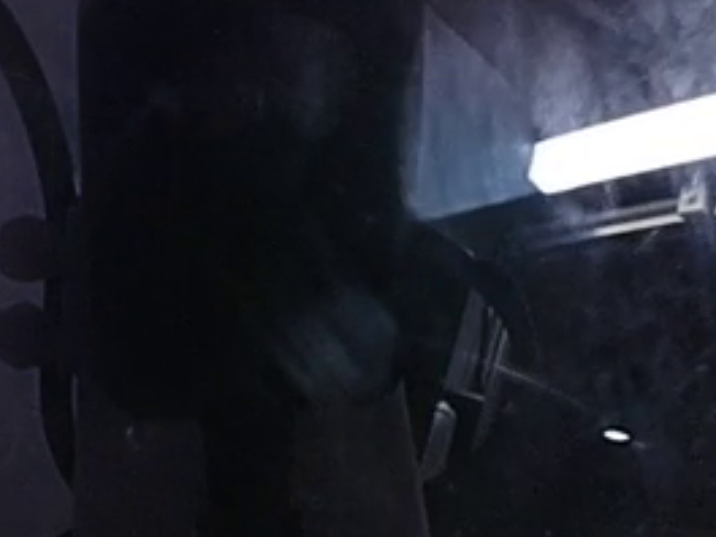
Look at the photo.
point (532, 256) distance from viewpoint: 2 in
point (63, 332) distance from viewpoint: 2 in
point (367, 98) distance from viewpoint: 2 in
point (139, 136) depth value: 2 in
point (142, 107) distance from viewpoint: 2 in
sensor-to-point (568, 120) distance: 2 in
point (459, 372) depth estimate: 2 in
